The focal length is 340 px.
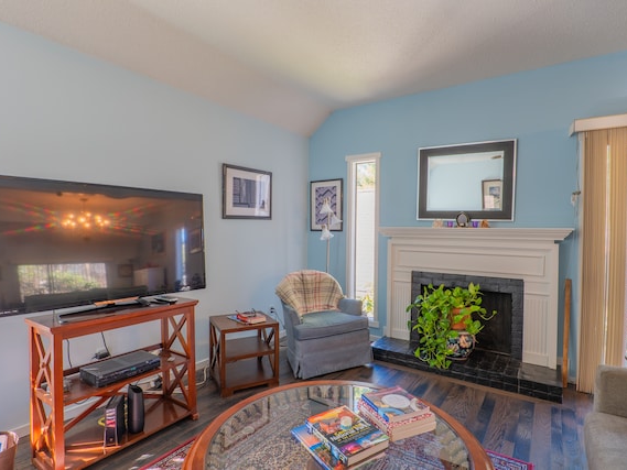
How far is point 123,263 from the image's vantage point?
83.2 inches

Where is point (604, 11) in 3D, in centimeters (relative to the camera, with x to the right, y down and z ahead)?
(181, -139, 207)

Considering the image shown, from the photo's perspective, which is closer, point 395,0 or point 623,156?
point 395,0

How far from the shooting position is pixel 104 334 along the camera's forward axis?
93.5 inches

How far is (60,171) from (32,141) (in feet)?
0.67

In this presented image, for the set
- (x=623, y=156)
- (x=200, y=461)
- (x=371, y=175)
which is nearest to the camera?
(x=200, y=461)

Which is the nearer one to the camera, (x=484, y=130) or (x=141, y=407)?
(x=141, y=407)

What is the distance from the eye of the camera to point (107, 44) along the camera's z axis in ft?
7.52

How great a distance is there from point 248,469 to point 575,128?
3.07 meters

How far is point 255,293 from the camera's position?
354cm

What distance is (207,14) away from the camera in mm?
2190

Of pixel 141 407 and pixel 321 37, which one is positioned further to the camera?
pixel 321 37

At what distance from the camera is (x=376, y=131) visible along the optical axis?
147 inches

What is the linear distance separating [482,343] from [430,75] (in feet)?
8.19

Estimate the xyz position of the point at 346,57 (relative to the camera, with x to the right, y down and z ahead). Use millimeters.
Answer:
(268, -1416, 2722)

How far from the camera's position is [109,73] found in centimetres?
240

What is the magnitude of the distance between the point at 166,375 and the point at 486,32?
3.25 metres

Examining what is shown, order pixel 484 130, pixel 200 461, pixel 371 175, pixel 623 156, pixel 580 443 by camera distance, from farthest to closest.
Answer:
pixel 371 175, pixel 484 130, pixel 623 156, pixel 580 443, pixel 200 461

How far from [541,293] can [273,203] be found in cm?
265

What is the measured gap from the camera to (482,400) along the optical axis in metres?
2.46

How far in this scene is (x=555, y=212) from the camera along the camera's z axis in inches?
110

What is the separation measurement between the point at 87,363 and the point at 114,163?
4.31 feet

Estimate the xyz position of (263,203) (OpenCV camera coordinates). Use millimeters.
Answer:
(-514, -336, 3610)
